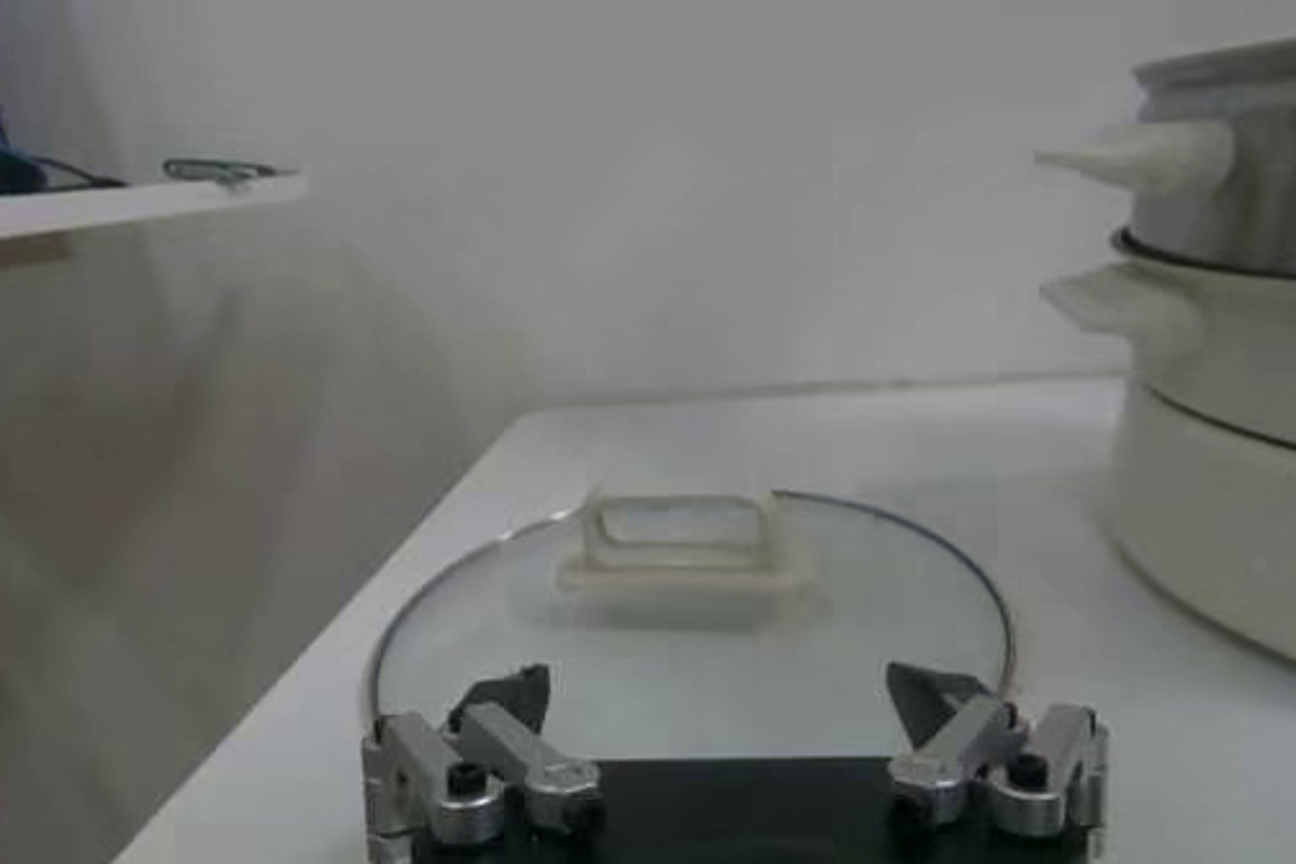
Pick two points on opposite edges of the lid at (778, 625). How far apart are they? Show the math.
Actual span ≈ 28.8 cm
Endpoints: (388, 631), (1008, 622)
Span in pixels = sqrt((1008 - 388)^2 + (631 - 622)^2) = 620 px
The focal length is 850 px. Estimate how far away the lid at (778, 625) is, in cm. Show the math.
Distance from the camera = focal length * actual span / span in pixels = 850 * 28.8 / 620 = 39.5 cm
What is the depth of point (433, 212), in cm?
69.4
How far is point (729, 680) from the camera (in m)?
0.348
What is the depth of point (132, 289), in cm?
74.7
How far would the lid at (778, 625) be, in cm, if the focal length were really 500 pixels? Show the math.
Distance from the camera = focal length * actual span / span in pixels = 500 * 28.8 / 620 = 23.2 cm
